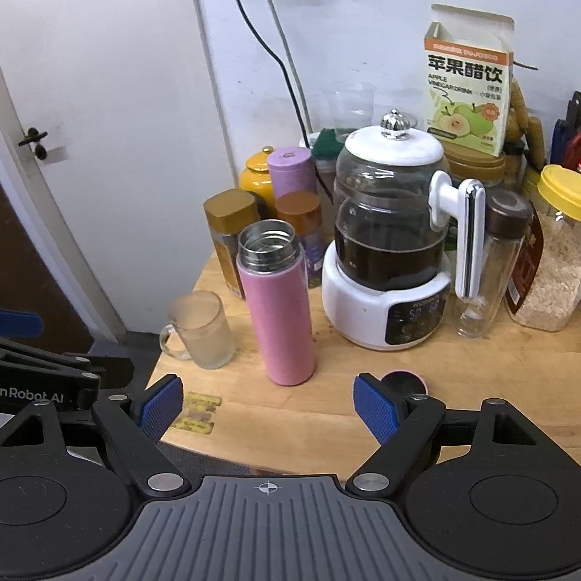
Operator: Is it false that the cup sits right of the photo's centre?
(A) yes
(B) no
Robot: A
Operator: Is the right half of the image free of the cup?
(A) yes
(B) no
Robot: A
